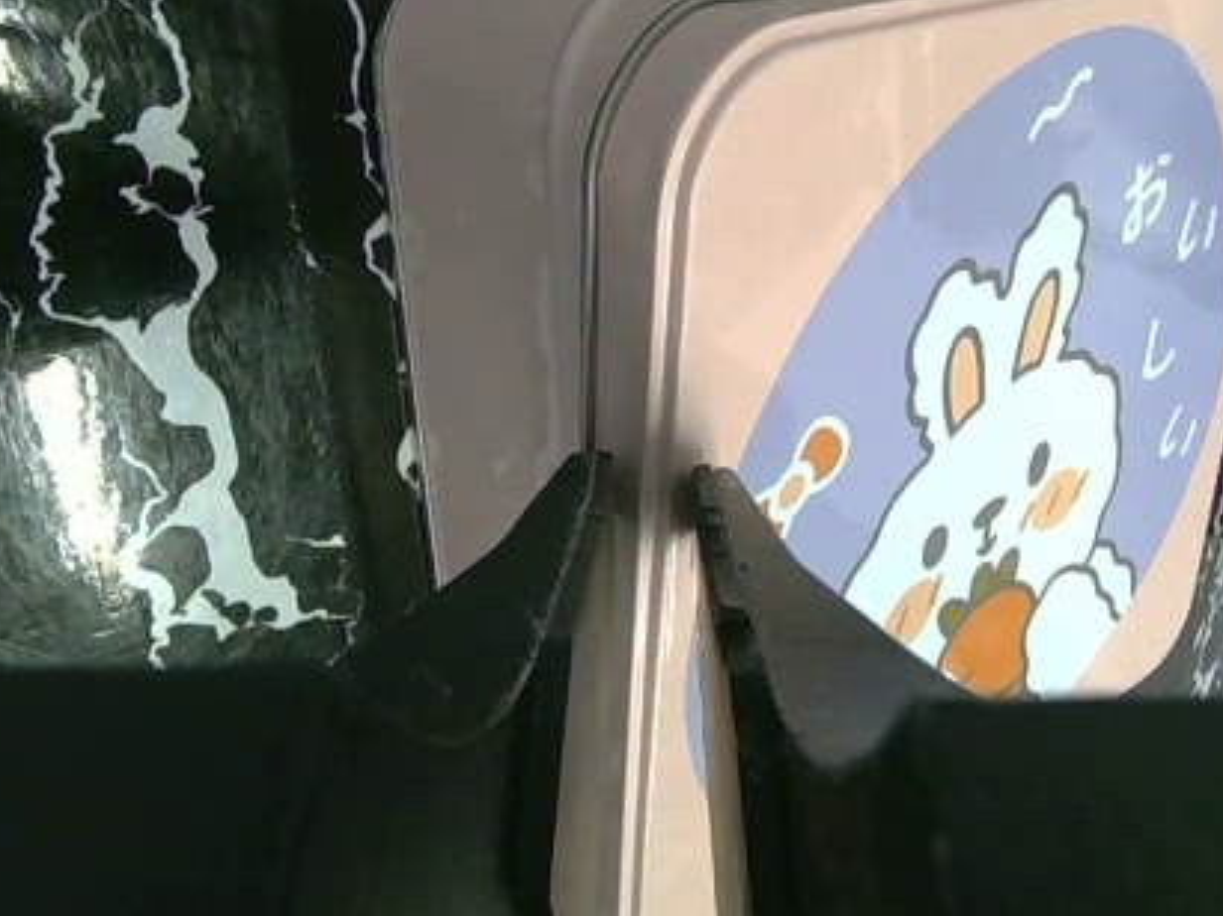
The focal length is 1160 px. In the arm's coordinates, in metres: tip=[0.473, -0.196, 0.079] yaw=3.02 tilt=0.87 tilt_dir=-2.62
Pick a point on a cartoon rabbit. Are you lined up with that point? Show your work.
Cartoon rabbit: at (986, 569)
Spot straight below the gripper: (517, 409)
Gap right in the image ≈ 0.082 m
Gap up in the image ≈ -0.048 m
Image right, in the arm's axes = (cos(yaw), sin(yaw)) = (cos(3.02), sin(3.02)) = (-0.993, 0.121)
Image up, in the arm's axes = (-sin(yaw), cos(yaw)) = (-0.121, -0.993)
Move = gap right * image right + gap up * image up = 0.082 * (-0.993, 0.121) + (-0.048) * (-0.121, -0.993) = (-0.076, 0.058) m
Goal = tip + move = (0.473, -0.196) + (-0.076, 0.058) = (0.397, -0.138) m
Distance to move = sqrt((-0.076)^2 + 0.058^2) = 0.096 m
Lined up (within 0.02 m)? 0.096 >= 0.02, so no
